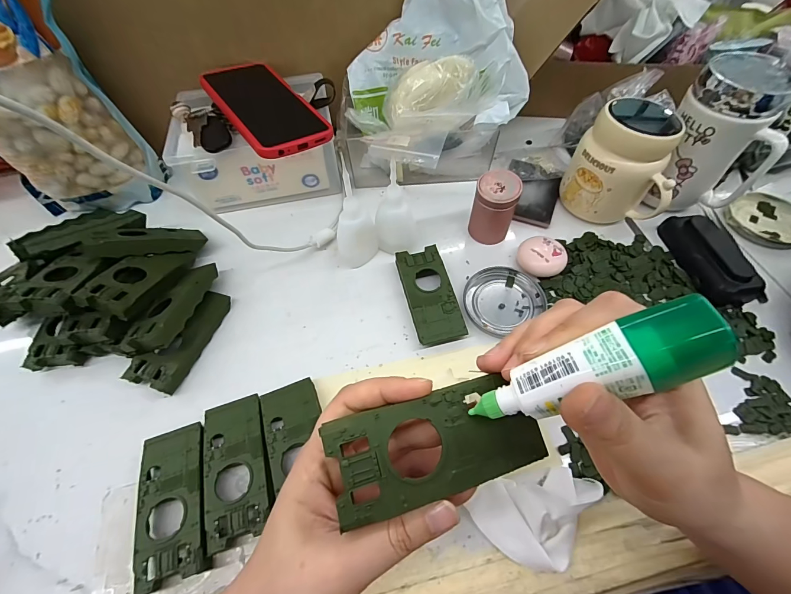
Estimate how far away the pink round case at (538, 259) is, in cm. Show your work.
Opposite edges: (516, 257), (568, 257)
Physical span ~ 5.5 cm
Span in pixels = 568 - 516 = 52 px
Focal length ~ 350 px
Depth = focal length * physical span / span in pixels = 350 * 5.5 / 52 = 37.0 cm
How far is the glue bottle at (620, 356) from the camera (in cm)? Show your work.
Opposite edges: (469, 415), (726, 320)
Physical span ~ 11.1 cm
Span in pixels = sqrt((726 - 469)**2 + (415 - 320)**2) = 274 px
Depth = focal length * physical span / span in pixels = 350 * 11.1 / 274 = 14.2 cm
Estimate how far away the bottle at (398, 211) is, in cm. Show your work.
Opposite edges: (391, 159), (408, 250)
Physical span ~ 9.5 cm
Span in pixels = sqrt((408 - 391)**2 + (250 - 159)**2) = 93 px
Depth = focal length * physical span / span in pixels = 350 * 9.5 / 93 = 35.8 cm
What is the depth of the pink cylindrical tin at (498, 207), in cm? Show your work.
Opposite edges: (506, 169), (480, 243)
Physical span ~ 8.5 cm
Span in pixels = sqrt((506 - 480)**2 + (243 - 169)**2) = 78 px
Depth = focal length * physical span / span in pixels = 350 * 8.5 / 78 = 38.1 cm
